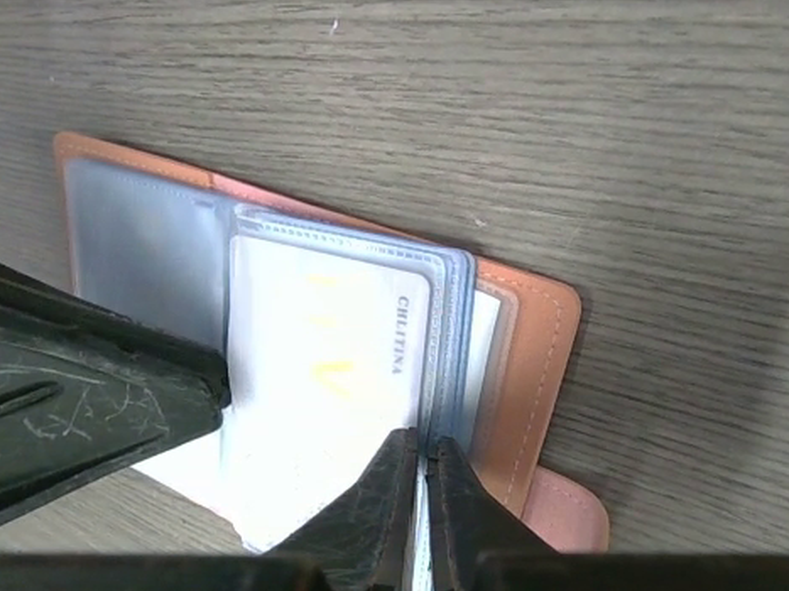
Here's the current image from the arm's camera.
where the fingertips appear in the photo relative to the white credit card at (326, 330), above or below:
below
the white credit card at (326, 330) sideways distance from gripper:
22 millimetres left
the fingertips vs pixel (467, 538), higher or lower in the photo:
higher
